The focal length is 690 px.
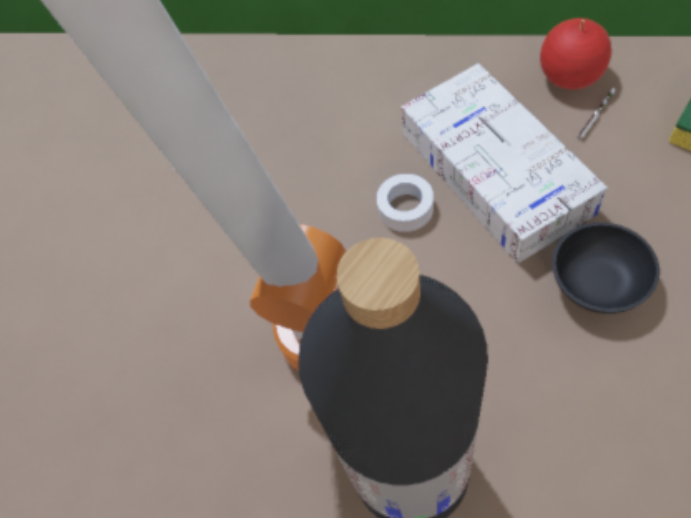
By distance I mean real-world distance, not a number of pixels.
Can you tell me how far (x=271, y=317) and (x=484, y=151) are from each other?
24.9 cm

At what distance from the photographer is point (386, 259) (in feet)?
0.825

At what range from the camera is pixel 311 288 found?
0.461 m

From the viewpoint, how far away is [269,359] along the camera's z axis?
576 mm

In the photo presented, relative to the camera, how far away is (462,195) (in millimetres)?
621

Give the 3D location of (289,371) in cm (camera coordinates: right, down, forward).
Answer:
(-4.6, 9.4, 56.8)

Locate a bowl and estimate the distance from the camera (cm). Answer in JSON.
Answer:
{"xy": [605, 268], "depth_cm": 57.6}

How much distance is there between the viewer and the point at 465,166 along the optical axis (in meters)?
0.600

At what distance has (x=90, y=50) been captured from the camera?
297 mm

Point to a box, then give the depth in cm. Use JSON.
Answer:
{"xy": [502, 161], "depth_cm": 59.7}

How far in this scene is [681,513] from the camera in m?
0.478

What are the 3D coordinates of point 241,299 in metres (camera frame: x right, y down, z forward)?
(-0.092, 0.037, 0.608)

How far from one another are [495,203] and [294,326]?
0.207 meters

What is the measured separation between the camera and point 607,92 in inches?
26.49
